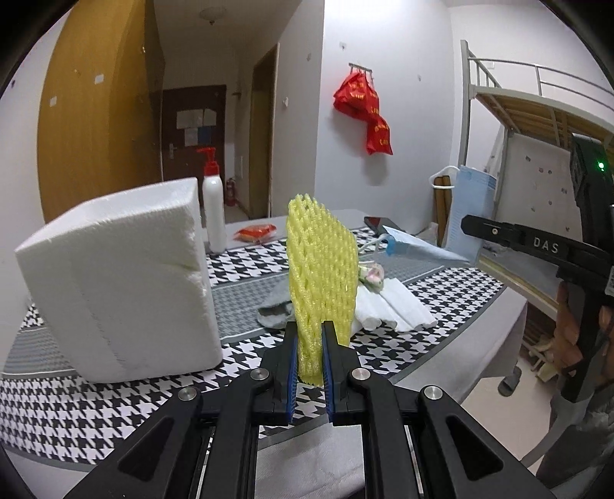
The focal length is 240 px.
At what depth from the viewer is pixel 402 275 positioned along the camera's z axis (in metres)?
0.394

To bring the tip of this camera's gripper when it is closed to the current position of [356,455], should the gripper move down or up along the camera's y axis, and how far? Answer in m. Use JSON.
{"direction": "down", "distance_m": 0.114}

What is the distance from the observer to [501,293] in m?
0.345

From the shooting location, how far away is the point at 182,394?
61 millimetres

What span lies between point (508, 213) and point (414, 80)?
1.445 meters

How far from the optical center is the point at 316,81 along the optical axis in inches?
46.18

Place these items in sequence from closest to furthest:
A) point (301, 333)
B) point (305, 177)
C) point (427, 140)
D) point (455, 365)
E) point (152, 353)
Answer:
1. point (301, 333)
2. point (152, 353)
3. point (455, 365)
4. point (305, 177)
5. point (427, 140)

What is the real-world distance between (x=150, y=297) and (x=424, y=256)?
0.224m

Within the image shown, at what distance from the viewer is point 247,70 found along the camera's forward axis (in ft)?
7.574

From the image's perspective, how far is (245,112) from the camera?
2556 millimetres

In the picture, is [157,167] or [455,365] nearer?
[455,365]

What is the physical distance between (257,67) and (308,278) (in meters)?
3.073

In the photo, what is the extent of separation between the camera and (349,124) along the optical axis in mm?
1356

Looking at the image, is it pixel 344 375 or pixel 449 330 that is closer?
pixel 344 375

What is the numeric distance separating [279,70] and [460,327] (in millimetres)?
2289

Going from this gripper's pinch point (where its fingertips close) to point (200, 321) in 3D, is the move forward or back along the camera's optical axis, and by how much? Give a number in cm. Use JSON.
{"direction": "forward", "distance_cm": 4.7}

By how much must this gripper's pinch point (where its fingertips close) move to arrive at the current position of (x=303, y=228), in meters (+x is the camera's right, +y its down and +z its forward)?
(-0.003, -0.057, 0.006)

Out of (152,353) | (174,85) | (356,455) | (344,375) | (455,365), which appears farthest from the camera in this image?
(174,85)

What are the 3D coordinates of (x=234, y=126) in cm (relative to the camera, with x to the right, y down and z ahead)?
(-120.3, -227.5, 321.1)

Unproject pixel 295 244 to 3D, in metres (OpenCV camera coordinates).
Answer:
(-0.007, -0.012, 0.128)

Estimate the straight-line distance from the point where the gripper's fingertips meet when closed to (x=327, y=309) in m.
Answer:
0.019

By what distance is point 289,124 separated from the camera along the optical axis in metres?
1.598

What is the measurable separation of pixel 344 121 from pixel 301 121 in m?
0.315

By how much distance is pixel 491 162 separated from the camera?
1.577 m

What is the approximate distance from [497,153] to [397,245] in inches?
93.26

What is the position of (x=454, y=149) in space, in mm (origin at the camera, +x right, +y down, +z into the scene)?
(1542, -1245, 1924)

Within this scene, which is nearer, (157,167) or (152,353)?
(152,353)
